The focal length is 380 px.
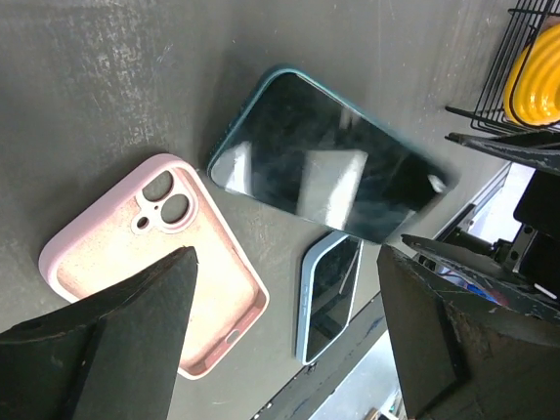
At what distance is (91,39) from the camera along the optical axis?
13.2 cm

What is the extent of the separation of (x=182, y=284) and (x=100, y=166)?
6.2 cm

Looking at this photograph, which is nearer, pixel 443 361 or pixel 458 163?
pixel 443 361

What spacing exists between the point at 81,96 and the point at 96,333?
9.8 centimetres

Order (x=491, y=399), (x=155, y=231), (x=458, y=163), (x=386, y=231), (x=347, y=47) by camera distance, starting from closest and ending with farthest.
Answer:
(x=491, y=399) < (x=155, y=231) < (x=347, y=47) < (x=386, y=231) < (x=458, y=163)

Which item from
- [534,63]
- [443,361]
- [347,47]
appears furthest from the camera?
[534,63]

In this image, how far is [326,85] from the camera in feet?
0.784

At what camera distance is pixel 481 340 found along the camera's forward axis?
6.9 centimetres

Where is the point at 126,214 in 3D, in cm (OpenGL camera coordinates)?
(-6.8, -0.2, -16.9)

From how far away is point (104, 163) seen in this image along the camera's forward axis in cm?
15.4

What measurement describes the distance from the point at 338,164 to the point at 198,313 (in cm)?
12.4

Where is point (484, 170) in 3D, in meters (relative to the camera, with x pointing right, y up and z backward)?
(0.358, 0.069, -0.660)

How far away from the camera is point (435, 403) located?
92 millimetres

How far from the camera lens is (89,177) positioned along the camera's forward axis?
0.152 m

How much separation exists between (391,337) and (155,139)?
0.409 feet

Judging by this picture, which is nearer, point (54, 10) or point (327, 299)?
point (54, 10)

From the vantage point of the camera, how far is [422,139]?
39.2 centimetres

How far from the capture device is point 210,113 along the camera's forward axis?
7.20 inches

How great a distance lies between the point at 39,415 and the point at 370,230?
0.224 metres

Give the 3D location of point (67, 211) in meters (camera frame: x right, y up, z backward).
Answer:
(-0.084, -0.001, -0.152)

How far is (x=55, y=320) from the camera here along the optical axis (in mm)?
80

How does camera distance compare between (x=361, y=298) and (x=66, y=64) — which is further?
(x=361, y=298)
